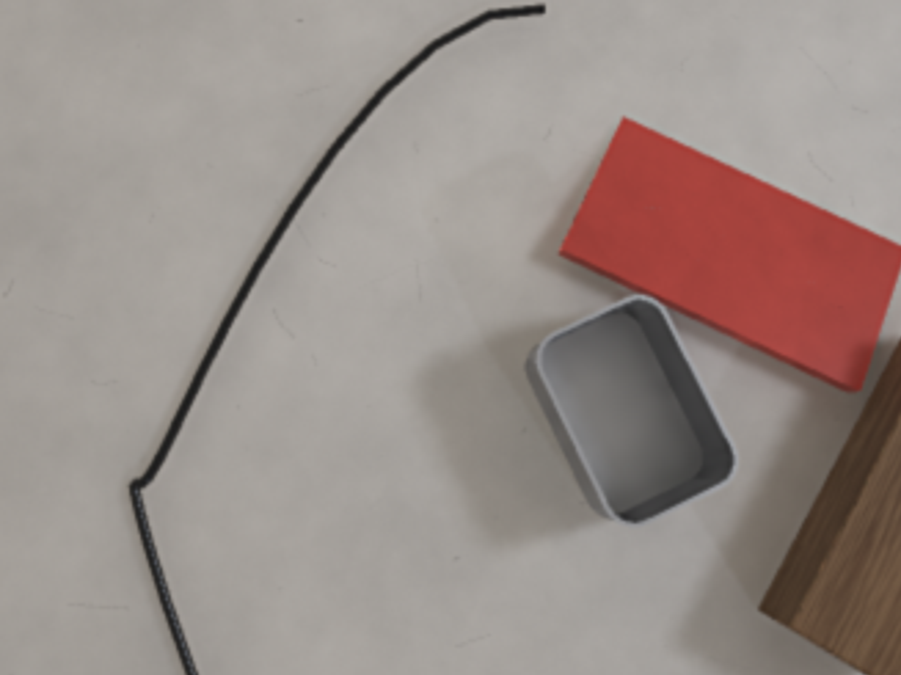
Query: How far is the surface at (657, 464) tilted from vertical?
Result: 90 deg
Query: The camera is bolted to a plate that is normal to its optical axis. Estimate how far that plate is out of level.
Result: 5 deg
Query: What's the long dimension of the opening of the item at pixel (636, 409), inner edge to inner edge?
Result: 0.08 m
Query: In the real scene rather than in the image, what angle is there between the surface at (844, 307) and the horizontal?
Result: 12 deg
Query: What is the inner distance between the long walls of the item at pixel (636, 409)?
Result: 0.06 m
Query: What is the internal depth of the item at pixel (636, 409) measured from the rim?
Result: 0.05 m
